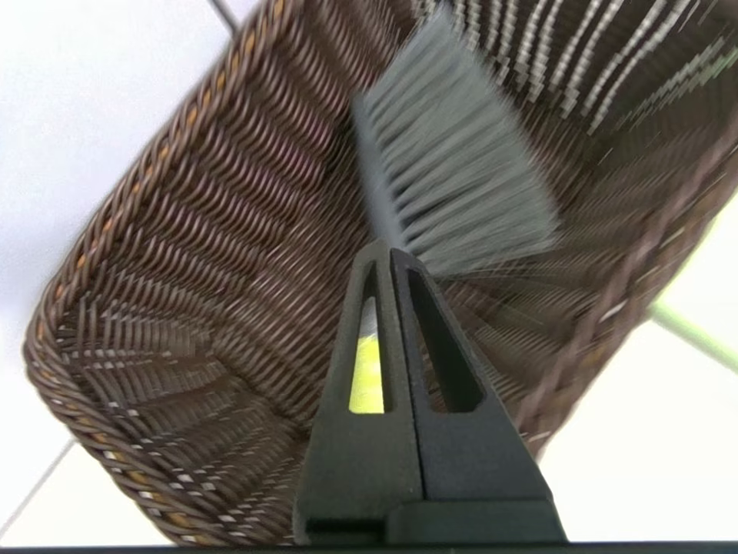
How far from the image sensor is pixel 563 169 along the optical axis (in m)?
0.282

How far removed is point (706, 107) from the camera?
0.195 m

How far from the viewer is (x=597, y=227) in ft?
0.719

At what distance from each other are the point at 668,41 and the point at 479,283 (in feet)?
0.451

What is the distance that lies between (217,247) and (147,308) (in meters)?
0.047

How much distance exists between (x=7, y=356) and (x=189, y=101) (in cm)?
14.7

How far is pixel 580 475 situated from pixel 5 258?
28.5cm

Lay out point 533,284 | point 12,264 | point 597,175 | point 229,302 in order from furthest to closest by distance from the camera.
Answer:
1. point 229,302
2. point 597,175
3. point 533,284
4. point 12,264

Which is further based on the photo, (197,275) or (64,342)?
(197,275)

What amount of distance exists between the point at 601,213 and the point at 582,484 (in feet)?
0.451

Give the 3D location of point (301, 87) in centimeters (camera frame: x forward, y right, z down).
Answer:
(24.9, -3.4, -9.5)

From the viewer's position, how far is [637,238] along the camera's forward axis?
0.177 m

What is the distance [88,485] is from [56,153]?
22.9 centimetres

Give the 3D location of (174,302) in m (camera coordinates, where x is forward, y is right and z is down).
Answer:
(0.260, -0.104, 0.014)

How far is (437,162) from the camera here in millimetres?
219

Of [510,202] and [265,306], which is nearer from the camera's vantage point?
[510,202]

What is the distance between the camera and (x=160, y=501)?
0.186 meters

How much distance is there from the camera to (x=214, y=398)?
260mm

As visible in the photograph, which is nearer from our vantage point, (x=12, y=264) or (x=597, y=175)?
(x=12, y=264)

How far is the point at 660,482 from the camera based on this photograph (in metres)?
0.249

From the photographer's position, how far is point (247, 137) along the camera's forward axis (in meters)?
0.238

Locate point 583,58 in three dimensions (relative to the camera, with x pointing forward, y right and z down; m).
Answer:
(0.246, 0.104, -0.106)

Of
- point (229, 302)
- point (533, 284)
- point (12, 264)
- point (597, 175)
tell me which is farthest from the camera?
point (229, 302)
